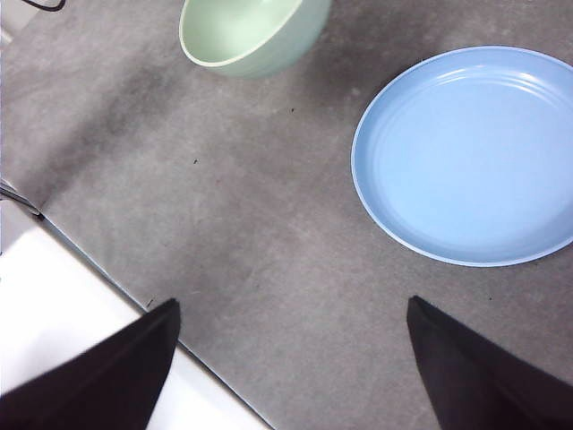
**Question:** If the camera pans left, will the plate at column 462, row 147 drift toward the middle of the frame?
**Answer:** no

**Question:** With the camera held level facing south, which way from centre lies the plate at column 462, row 147, east or west?
**Answer:** west

